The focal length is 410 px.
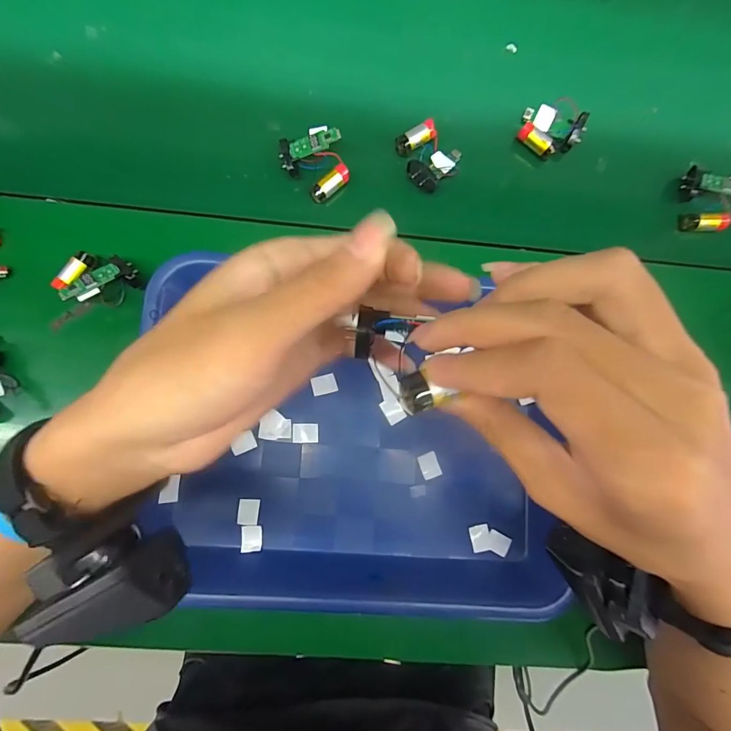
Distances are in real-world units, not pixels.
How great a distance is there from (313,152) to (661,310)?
0.303m

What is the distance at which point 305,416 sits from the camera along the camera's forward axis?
33.1 cm

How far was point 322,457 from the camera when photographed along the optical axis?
1.082ft

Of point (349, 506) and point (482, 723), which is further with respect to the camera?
point (482, 723)

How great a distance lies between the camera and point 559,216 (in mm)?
407

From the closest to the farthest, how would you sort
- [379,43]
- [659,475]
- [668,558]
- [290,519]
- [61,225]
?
[659,475], [668,558], [290,519], [61,225], [379,43]

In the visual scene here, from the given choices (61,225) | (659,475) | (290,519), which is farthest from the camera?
(61,225)

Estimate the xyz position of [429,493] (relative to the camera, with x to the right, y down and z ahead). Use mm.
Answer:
(51, 103, 331)

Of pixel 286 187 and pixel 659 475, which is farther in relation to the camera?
pixel 286 187

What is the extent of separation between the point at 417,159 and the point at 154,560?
1.160 ft

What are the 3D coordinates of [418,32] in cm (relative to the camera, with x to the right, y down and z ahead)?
(5.2, -32.6, 40.1)

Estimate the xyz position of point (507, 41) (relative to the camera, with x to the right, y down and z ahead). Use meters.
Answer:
(0.135, -0.308, 0.390)

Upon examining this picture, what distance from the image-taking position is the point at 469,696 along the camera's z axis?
1.264ft

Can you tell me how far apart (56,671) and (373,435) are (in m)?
0.513

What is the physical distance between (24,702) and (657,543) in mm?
653

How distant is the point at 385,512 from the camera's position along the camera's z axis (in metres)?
0.327

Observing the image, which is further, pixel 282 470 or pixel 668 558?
pixel 282 470

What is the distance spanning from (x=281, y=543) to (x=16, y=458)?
201 millimetres

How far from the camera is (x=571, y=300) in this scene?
0.134m

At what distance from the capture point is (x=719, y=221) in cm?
37.3

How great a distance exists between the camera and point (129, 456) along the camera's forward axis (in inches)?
6.13

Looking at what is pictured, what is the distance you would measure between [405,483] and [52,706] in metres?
0.517

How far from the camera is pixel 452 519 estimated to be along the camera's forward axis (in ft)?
1.086
